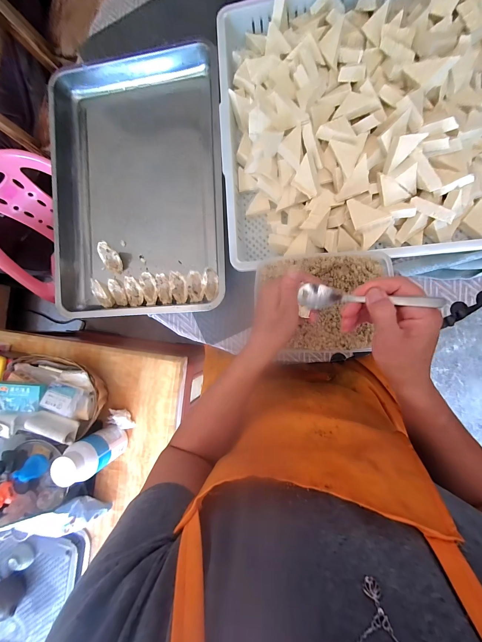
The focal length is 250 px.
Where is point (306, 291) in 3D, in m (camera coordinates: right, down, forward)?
(0.079, -0.035, 0.306)

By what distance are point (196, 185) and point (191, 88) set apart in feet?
0.684

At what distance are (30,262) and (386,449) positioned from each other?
141.8 centimetres

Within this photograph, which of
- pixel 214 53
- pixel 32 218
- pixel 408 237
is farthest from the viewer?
pixel 32 218

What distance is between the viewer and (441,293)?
431 mm

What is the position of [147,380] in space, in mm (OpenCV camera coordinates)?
(-242, 154, 657)

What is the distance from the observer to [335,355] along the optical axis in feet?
1.514

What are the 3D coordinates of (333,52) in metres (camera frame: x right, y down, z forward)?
(0.148, -0.429, 0.404)

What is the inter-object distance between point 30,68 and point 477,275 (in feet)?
5.645

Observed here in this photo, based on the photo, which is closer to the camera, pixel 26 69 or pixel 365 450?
pixel 365 450

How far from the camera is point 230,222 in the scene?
1.455 feet

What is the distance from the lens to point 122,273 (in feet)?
1.721

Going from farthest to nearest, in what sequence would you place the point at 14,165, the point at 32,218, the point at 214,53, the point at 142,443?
the point at 32,218 > the point at 14,165 > the point at 142,443 > the point at 214,53

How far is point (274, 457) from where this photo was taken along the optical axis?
0.789 ft

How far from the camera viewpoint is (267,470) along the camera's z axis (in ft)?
0.716

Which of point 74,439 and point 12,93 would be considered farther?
point 12,93

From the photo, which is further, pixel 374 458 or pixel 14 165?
pixel 14 165

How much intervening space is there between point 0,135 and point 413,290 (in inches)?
60.10

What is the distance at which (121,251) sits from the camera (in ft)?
1.733

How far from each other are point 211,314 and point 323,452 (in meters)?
0.317

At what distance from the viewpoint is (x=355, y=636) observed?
0.478 feet

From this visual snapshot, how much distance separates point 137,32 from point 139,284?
59.3 centimetres

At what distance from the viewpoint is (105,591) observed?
0.568ft
